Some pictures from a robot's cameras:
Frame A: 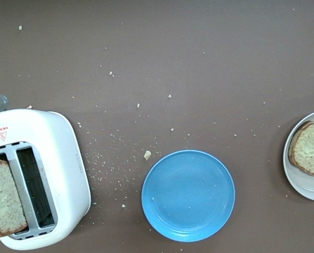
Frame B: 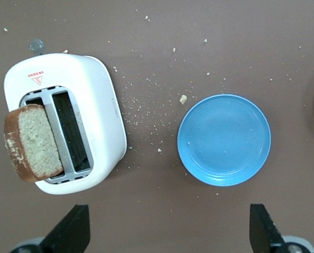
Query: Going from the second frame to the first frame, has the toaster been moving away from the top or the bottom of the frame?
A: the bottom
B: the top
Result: B: the top
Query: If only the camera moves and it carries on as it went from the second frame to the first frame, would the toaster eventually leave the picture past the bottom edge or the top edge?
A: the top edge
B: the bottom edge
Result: B: the bottom edge
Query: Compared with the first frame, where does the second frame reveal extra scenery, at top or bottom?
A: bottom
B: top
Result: A: bottom
